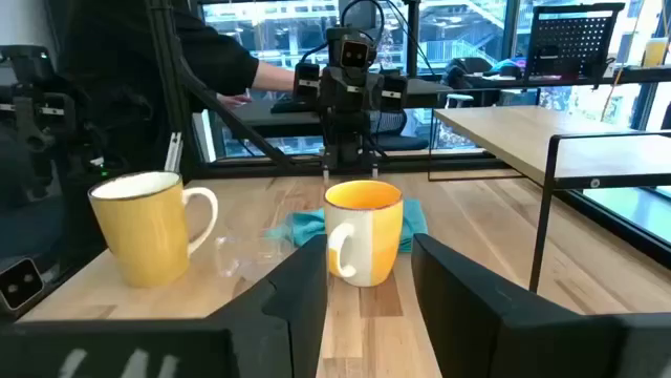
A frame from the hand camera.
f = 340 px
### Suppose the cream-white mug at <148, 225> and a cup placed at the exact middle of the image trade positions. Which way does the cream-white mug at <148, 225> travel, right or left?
right

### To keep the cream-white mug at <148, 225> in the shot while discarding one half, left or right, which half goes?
right

